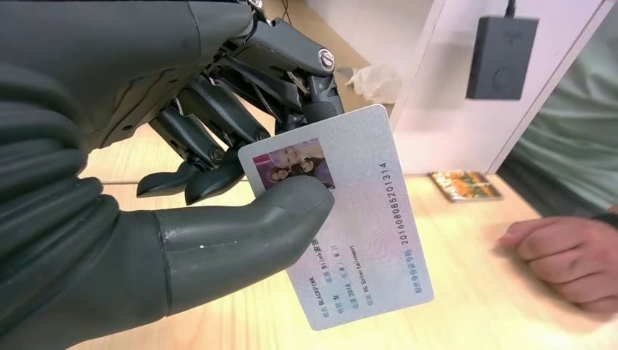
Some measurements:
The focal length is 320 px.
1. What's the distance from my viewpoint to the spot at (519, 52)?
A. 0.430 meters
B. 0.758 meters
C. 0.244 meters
C. 0.244 meters
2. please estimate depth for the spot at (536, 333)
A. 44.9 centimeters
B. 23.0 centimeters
B. 23.0 centimeters
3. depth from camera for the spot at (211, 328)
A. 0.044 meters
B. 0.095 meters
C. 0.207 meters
C. 0.207 meters
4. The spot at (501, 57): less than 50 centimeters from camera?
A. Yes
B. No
A. Yes
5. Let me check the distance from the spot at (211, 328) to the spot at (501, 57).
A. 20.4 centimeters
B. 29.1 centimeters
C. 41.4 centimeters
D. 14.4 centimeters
B. 29.1 centimeters
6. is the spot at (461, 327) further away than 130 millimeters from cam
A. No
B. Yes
B. Yes
